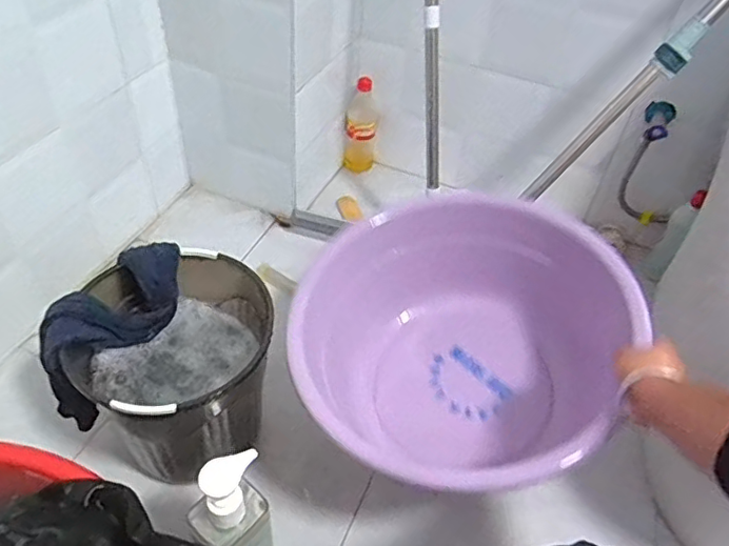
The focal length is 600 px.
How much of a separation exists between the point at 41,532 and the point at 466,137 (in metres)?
1.068

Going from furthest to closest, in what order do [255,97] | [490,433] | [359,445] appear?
[255,97], [490,433], [359,445]

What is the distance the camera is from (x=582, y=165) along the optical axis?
1.186 meters

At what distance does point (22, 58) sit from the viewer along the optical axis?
0.826 m

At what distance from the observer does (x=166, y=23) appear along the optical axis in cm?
104.0

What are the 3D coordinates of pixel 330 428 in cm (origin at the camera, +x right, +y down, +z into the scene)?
(-3.6, 16.4, 63.1)

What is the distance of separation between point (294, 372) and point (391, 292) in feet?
0.765

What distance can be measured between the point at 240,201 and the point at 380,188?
0.328m

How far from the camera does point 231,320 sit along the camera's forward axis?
2.837 feet

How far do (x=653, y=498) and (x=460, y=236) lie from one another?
47.1cm

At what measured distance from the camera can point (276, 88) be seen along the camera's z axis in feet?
3.523

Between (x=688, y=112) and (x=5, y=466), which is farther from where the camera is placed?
(x=688, y=112)

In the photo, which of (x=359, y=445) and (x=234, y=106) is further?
(x=234, y=106)

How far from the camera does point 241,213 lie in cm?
123.4

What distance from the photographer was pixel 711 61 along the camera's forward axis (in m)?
1.017

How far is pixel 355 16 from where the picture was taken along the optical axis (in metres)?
1.139

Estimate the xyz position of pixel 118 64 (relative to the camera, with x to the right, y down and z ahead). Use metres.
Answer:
(-0.413, -0.350, 1.002)

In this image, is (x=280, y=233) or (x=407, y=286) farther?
(x=280, y=233)

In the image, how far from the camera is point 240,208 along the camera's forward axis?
1276mm

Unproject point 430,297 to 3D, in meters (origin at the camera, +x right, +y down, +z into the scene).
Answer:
(0.098, 0.036, 0.887)

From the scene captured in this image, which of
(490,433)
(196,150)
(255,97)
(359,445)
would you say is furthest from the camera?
(196,150)

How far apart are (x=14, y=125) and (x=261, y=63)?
15.91 inches

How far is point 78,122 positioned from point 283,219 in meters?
0.425
